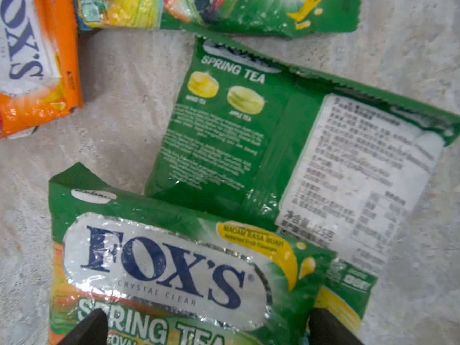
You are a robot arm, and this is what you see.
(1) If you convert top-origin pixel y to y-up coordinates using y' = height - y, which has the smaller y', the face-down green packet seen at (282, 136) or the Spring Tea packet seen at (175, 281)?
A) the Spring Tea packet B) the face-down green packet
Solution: A
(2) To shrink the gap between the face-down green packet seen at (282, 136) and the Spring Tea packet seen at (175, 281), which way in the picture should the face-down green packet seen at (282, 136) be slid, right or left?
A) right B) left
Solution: B
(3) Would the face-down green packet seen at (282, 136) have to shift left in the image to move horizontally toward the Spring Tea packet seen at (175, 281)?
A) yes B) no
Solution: A
